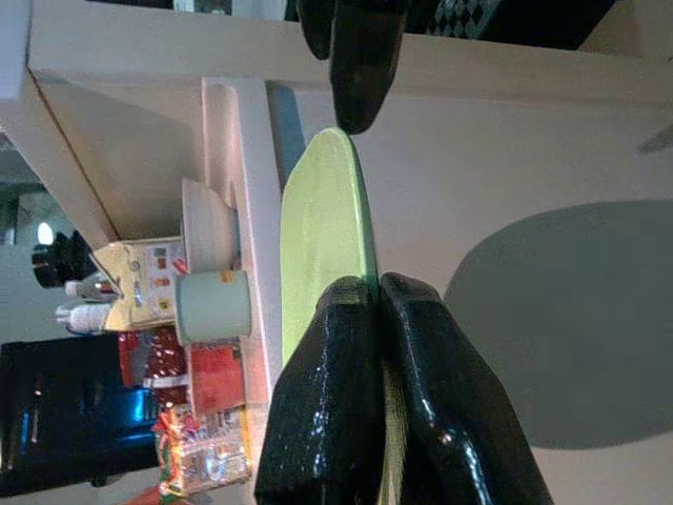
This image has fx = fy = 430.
1. distance camera point 148,384
0.76 metres.
2. point 422,368 or point 58,121 nearer to camera
Point 422,368.
3. Depth reading at point 125,243?
0.74 metres.
4. Is it more than 0.5 metres from the camera to point 561,128? (yes/no)
Yes.
5. Between point 58,121 and point 139,20, how far is it?
0.15 metres.
6. Taking depth into account, what's the distance between point 125,243 and point 192,124?
0.30 metres.
7. Distance from point 148,384 to point 422,368?
0.81 metres.
8. What distance separates point 192,124 from the camera?
0.55 metres.
